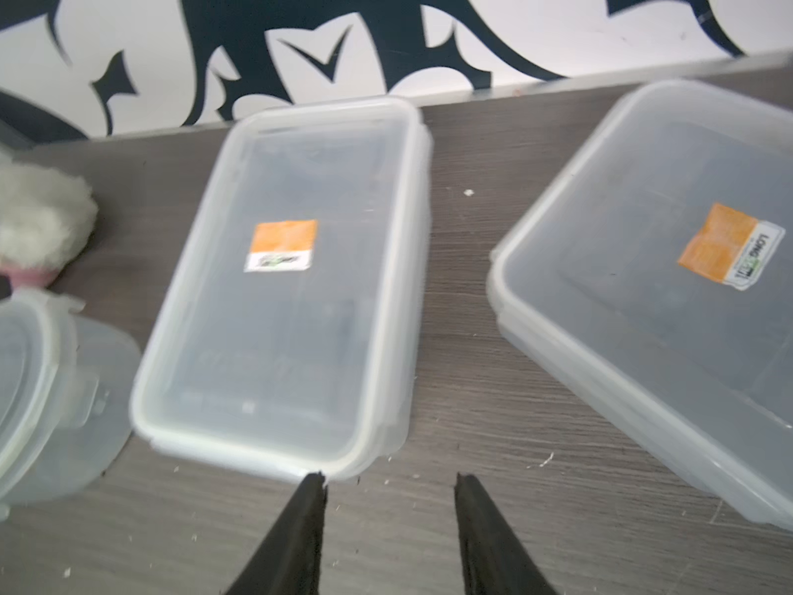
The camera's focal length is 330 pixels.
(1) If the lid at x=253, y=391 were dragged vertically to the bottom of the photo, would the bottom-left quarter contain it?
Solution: yes
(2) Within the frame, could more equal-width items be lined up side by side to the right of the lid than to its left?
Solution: yes
